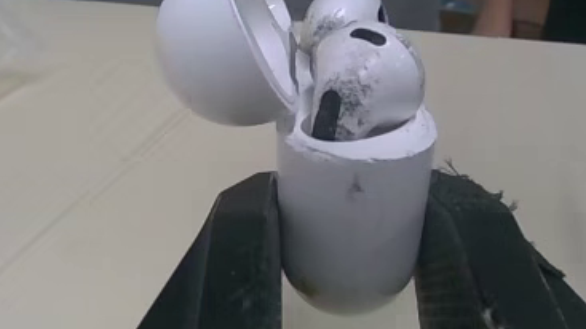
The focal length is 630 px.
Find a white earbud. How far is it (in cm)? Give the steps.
Position in the image: (369, 75)
Edge pixels: (315, 80), (423, 80)
Apparent size = 423 - 315 = 108 px
Physical size ≈ 1.3 cm
Depth = focal length × physical size / apparent size = 630 × 1.3 / 108 = 7.6 cm
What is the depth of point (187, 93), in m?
0.078
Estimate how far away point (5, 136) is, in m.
0.418
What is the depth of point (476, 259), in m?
0.068
